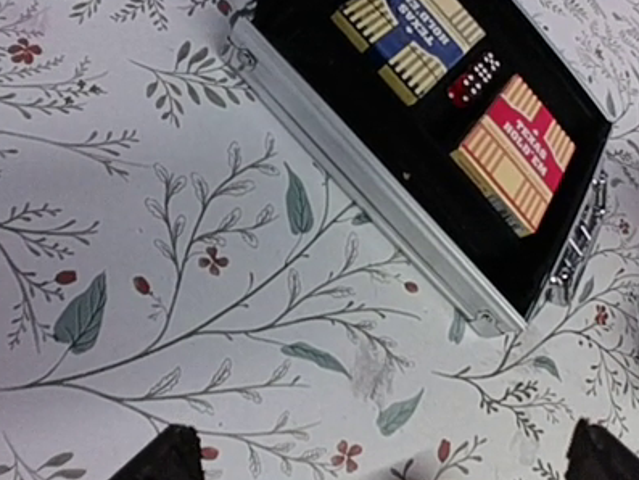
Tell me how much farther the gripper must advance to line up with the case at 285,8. 19.6 cm.
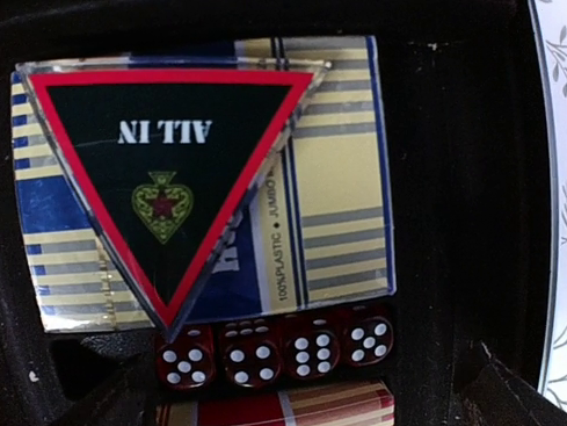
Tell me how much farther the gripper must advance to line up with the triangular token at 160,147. 0.7 cm.
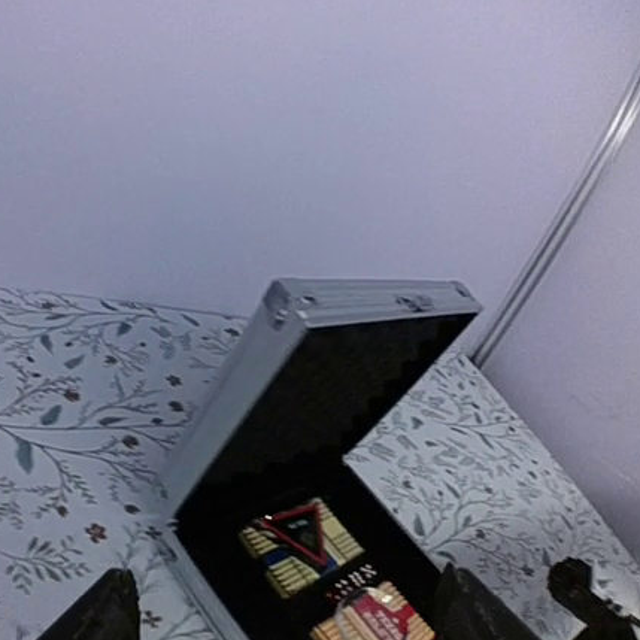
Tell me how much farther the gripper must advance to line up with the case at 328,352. 17.8 cm.
